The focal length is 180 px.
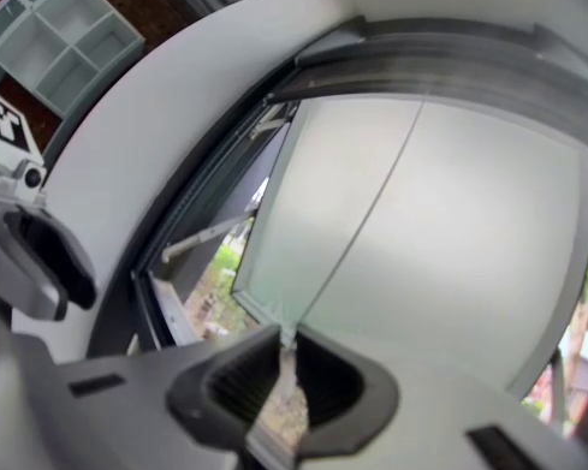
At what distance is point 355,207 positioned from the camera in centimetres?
43.1

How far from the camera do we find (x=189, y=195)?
38.0 cm

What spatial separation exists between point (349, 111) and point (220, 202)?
0.467 meters

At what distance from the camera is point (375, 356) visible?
34.7cm

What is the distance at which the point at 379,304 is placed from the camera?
366 millimetres

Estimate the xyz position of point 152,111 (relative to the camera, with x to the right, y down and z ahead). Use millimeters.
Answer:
(-323, -288, 300)

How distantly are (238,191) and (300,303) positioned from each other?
38.1 centimetres

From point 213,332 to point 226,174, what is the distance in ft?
6.546

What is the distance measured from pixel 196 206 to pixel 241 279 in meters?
0.299

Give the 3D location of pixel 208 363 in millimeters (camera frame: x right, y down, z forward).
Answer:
(-31, 48, 54)

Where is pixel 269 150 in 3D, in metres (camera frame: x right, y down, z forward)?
(-0.078, -0.281, 0.567)

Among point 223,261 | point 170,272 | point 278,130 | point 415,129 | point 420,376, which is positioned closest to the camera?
point 420,376

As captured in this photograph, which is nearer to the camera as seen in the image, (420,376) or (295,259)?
(420,376)

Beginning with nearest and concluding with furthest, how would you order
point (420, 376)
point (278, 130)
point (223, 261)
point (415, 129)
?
1. point (420, 376)
2. point (415, 129)
3. point (278, 130)
4. point (223, 261)

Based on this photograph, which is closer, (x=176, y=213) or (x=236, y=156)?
(x=176, y=213)

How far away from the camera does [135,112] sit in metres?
0.272

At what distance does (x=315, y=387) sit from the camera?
0.080 m

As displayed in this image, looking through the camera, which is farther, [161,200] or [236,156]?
[236,156]

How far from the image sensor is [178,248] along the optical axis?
418mm

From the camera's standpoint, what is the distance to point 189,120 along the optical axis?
1.238 feet

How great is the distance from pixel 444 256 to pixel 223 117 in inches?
24.78

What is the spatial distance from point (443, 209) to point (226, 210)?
561 millimetres

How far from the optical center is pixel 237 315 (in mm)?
1839
